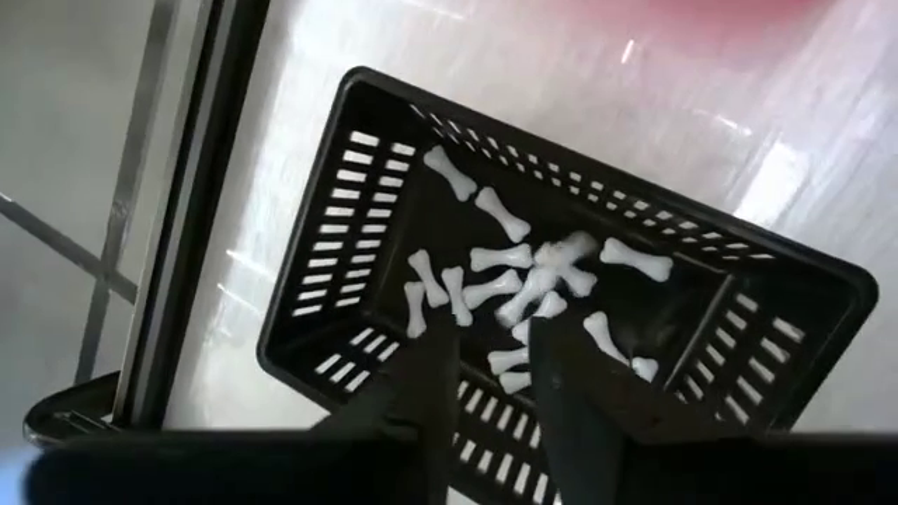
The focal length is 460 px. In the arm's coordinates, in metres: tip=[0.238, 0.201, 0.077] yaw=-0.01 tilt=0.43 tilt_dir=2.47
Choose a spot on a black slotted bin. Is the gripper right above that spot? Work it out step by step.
Black slotted bin: at (351, 267)
Spot straight below the gripper: (543, 291)
Offset right in the picture ≈ -0.074 m
Offset up in the picture ≈ 0.008 m
Picture right, in the arm's axes = (cos(yaw), sin(yaw)) = (cos(-0.01), sin(-0.01)) = (1.000, -0.010)
Picture up, in the arm's axes = (-sin(yaw), cos(yaw)) = (0.010, 1.000)
Move = offset right × picture right + offset up × picture up = -0.074 × (1.000, -0.010) + 0.008 × (0.010, 1.000) = (-0.074, 0.009) m
New position = tip + move = (0.238, 0.201) + (-0.074, 0.009) = (0.164, 0.210) m
Length of the move = √((-0.074)² + 0.009²) = 0.075 m
Lined up (within 0.02 m)? 0.075 ≥ 0.02, so no
